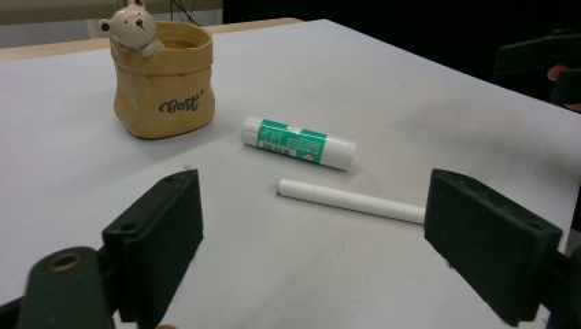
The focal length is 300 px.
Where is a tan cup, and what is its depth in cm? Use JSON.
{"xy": [163, 104], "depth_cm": 23.7}
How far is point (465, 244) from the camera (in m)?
0.079
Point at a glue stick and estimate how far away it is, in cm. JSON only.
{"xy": [308, 145], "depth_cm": 24.8}
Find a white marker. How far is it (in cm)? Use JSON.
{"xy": [319, 195], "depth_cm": 22.5}
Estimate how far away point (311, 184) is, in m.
0.230
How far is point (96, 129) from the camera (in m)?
0.256
